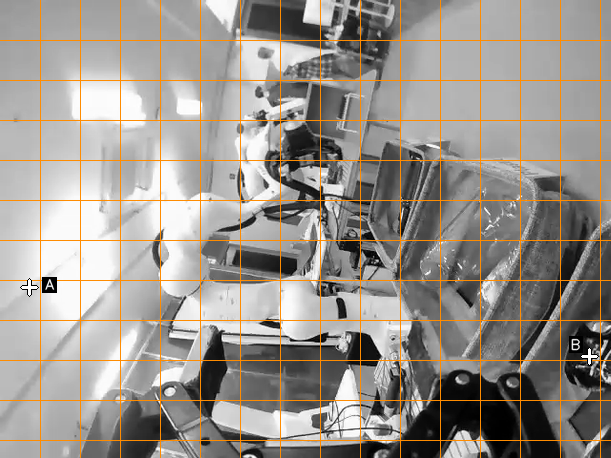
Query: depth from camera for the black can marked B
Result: 0.19 m
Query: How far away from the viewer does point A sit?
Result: 1.61 m
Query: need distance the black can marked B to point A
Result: 2.39 m
